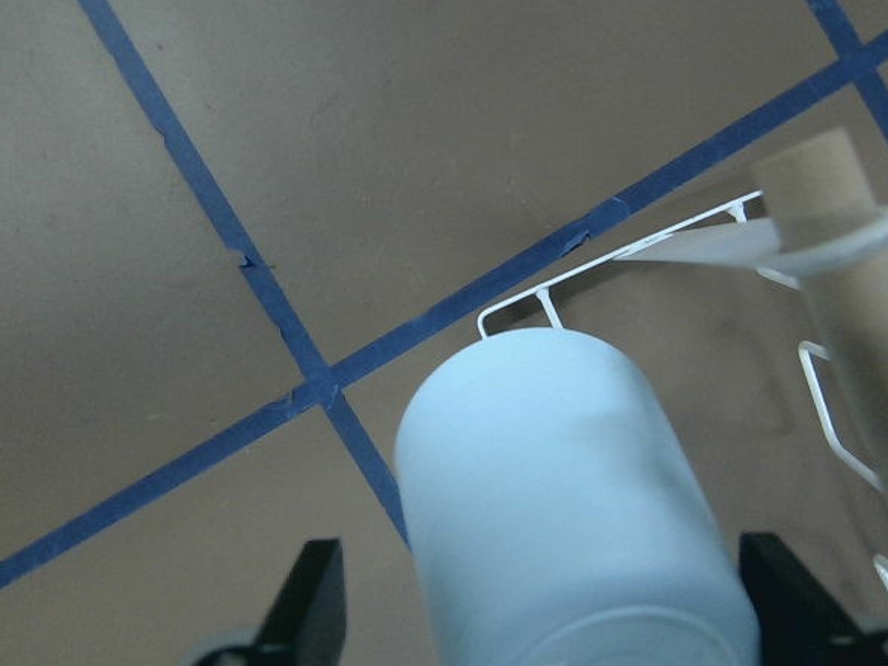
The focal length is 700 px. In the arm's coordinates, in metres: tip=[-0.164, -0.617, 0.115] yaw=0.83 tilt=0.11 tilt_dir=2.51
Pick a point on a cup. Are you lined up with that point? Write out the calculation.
Cup: pixel (575, 502)
Spot straight below the gripper: (537, 556)
Error right in the picture ≈ 0.006 m
Error up in the picture ≈ 0.020 m
Picture right, in the arm's axes = (cos(yaw), sin(yaw)) = (cos(0.83), sin(0.83)) = (0.675, 0.738)
Picture up, in the arm's axes = (-sin(yaw), cos(yaw)) = (-0.738, 0.675)
Move = error right × picture right + error up × picture up = 0.006 × (0.675, 0.738) + 0.020 × (-0.738, 0.675) = (-0.011, 0.018) m
Target = tip + move = (-0.164, -0.617) + (-0.011, 0.018) = (-0.175, -0.599) m
Length of the move = √((-0.011)² + 0.018²) = 0.021 m
Lined up (within 0.02 m)? 0.021 ≥ 0.02, so no
